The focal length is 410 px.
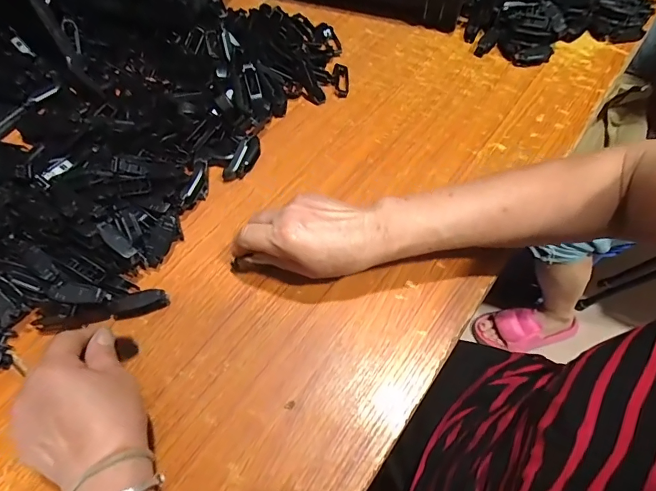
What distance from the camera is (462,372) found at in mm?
478

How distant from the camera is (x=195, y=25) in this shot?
52.5 centimetres

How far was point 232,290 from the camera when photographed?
40.2 cm

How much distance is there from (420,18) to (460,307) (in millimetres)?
439

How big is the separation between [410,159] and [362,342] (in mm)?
223

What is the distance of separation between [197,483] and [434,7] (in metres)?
0.611

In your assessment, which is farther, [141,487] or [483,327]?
[483,327]

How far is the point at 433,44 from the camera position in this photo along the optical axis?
0.572 metres

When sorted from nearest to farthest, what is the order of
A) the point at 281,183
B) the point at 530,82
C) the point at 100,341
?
the point at 100,341, the point at 281,183, the point at 530,82

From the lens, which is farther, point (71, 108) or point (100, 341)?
point (71, 108)

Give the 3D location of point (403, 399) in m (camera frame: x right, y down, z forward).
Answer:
(0.064, 0.131, 0.349)

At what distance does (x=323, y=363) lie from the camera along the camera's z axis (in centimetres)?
36.6

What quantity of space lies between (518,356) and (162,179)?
1.424 feet

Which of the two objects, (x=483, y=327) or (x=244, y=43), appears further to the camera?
(x=483, y=327)

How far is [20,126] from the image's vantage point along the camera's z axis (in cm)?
49.5

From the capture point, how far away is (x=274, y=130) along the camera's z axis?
0.508 m

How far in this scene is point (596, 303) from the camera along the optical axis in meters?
0.953

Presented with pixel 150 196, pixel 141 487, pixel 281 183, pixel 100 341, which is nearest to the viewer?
pixel 141 487

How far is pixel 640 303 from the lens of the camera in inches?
36.47

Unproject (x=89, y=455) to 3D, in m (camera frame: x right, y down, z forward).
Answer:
(-0.150, 0.132, 0.259)

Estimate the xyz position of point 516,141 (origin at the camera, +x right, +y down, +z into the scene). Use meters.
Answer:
(0.223, -0.123, 0.485)

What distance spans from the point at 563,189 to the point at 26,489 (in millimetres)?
485

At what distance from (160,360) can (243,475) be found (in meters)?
0.123
